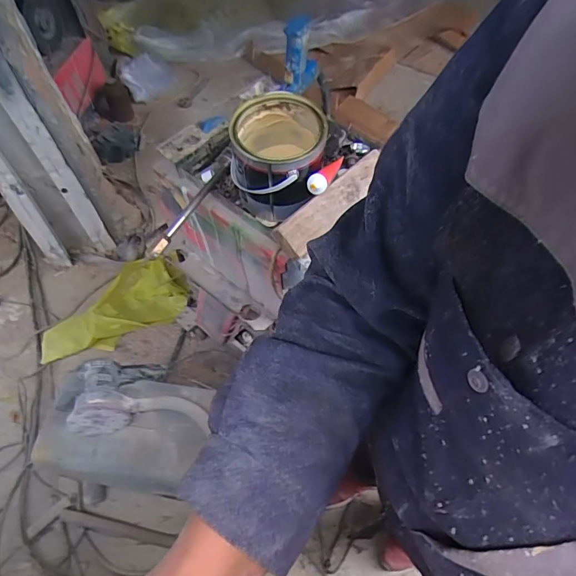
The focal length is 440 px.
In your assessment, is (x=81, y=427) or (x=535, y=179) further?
(x=81, y=427)

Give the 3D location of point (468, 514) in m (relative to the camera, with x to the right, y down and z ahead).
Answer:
(0.112, 0.140, 0.273)

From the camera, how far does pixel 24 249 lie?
1925mm

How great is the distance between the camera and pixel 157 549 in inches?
51.53

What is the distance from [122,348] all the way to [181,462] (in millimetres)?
711

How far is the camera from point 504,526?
0.833ft

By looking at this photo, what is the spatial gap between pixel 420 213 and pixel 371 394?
142 millimetres

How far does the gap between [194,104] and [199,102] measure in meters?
0.055

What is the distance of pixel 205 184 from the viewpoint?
2.837 ft

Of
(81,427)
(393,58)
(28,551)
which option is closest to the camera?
(81,427)

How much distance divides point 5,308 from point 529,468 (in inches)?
79.53

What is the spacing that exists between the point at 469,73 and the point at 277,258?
0.548m

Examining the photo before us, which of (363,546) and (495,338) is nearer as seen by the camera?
(495,338)

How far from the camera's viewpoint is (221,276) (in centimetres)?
111.0

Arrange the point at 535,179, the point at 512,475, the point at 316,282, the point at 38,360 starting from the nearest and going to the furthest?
1. the point at 535,179
2. the point at 512,475
3. the point at 316,282
4. the point at 38,360

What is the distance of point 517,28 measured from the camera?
22.0cm

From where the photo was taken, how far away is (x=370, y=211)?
0.314 m

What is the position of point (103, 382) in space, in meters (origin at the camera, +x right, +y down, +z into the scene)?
(-0.467, 0.239, 1.115)

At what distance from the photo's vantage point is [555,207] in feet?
0.686

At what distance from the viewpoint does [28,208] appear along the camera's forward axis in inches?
65.42

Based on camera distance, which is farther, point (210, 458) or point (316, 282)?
point (316, 282)

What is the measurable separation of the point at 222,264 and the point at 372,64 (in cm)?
195.7

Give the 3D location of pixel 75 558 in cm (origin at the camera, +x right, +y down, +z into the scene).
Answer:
(-61.5, 78.3, 127.2)
